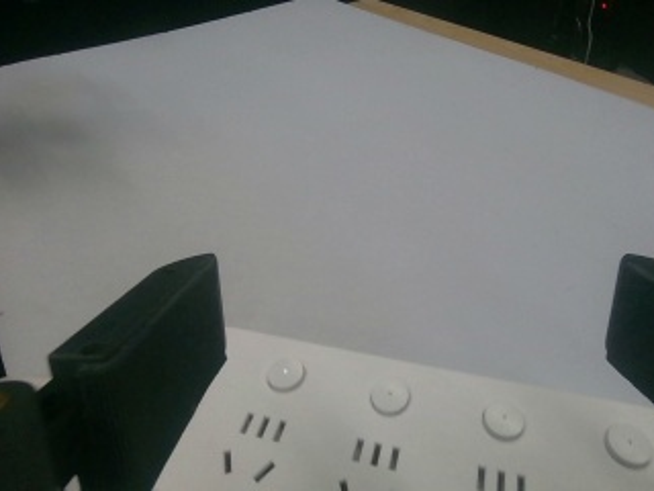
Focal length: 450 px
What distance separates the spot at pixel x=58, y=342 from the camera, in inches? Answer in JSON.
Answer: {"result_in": 9.3}
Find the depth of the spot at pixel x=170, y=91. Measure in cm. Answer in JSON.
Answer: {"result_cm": 46.0}
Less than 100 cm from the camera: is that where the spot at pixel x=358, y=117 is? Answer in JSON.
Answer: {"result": true}
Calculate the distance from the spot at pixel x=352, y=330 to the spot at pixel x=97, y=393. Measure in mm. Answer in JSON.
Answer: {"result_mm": 176}
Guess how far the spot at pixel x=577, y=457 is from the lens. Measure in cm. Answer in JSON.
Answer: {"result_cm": 14.3}
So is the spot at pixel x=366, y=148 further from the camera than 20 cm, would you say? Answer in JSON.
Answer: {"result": true}
